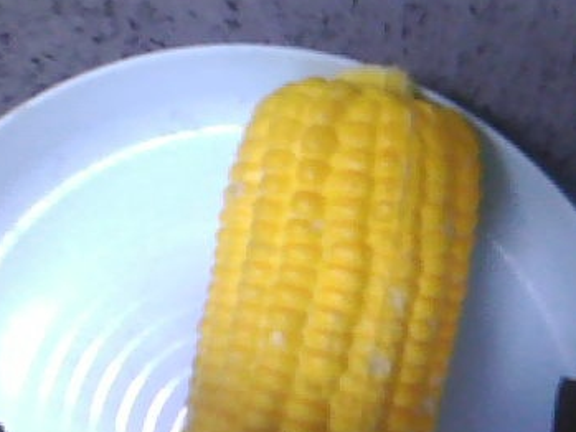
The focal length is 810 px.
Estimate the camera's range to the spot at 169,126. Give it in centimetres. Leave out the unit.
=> 19.4
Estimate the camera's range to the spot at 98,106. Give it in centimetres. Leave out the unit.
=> 19.4
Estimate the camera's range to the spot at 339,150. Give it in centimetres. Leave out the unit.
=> 14.7
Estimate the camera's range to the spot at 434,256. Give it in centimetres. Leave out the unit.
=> 14.7
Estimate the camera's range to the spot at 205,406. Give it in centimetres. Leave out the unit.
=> 15.3
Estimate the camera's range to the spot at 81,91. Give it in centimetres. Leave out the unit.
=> 19.3
